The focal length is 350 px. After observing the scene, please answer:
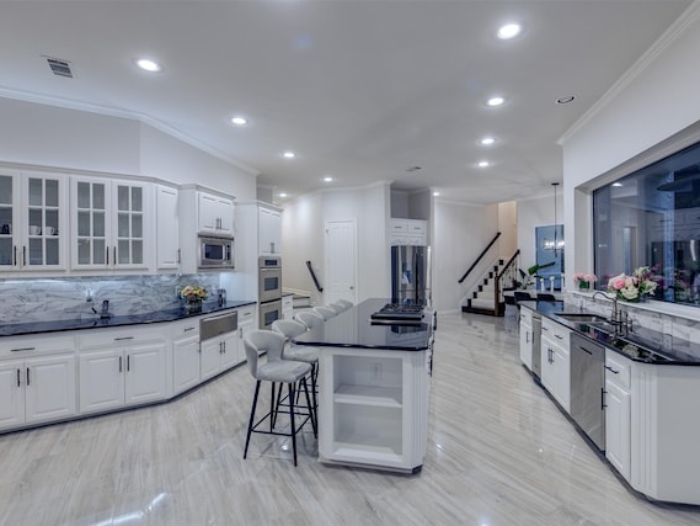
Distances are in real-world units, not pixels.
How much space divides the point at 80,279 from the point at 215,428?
222cm

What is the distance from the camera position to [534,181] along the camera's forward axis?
24.4 ft

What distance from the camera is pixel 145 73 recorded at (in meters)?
3.12

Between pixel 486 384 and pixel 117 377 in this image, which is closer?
pixel 117 377

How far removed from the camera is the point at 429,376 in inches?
174

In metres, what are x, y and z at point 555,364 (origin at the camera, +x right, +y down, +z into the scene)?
(2.10, 1.03, 3.52)

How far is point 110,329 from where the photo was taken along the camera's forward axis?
349 cm

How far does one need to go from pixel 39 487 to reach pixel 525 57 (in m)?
4.81

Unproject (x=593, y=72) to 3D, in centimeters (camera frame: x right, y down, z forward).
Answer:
(216, -169, 304)

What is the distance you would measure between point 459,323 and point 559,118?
5.29 metres

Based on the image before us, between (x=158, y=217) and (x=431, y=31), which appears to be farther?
(x=158, y=217)

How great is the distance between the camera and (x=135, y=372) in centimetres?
360

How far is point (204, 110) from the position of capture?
3866 millimetres

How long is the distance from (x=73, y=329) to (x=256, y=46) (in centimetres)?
302

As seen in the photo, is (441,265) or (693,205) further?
(441,265)

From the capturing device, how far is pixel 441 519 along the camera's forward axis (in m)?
2.04

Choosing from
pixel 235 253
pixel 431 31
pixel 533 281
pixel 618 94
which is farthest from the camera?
pixel 533 281

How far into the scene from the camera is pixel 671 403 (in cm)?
203

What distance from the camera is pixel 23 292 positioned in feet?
11.8

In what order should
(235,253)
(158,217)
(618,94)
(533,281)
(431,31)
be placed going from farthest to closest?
(533,281), (235,253), (158,217), (618,94), (431,31)

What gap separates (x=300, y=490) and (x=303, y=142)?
4089 mm

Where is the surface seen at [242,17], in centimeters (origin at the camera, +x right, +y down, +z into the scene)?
(-73, -167, 240)

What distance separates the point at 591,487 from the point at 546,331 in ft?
5.77
